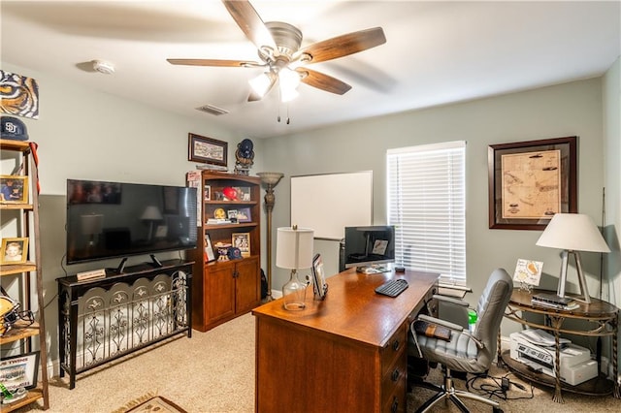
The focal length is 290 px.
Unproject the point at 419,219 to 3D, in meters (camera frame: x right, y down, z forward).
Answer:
(1.24, 0.15, 3.32)

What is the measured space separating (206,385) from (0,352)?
1540mm

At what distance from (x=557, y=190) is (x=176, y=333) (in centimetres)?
391

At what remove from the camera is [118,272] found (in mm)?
2578

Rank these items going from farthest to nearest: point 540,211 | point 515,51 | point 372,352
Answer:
point 540,211 > point 515,51 > point 372,352

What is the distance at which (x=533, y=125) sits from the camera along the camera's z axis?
8.93ft

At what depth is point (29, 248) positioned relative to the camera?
229 cm

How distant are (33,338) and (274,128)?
3.24 metres

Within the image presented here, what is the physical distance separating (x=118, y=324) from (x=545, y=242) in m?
3.80

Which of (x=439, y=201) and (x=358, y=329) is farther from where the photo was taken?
(x=439, y=201)

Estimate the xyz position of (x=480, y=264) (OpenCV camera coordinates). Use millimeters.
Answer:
(1729, 586, 2959)

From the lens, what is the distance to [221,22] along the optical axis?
5.62 feet

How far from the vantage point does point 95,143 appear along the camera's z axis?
2713mm

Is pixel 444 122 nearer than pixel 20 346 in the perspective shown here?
No

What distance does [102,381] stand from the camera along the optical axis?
2342 millimetres

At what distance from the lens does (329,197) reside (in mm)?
3947

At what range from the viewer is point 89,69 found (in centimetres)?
232

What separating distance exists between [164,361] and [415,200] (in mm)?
3022

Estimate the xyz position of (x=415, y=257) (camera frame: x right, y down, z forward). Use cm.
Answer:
(120, 58, 333)

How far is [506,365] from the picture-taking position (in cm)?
249

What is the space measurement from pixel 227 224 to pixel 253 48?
2231 mm

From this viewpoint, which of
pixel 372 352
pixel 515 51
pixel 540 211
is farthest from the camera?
pixel 540 211
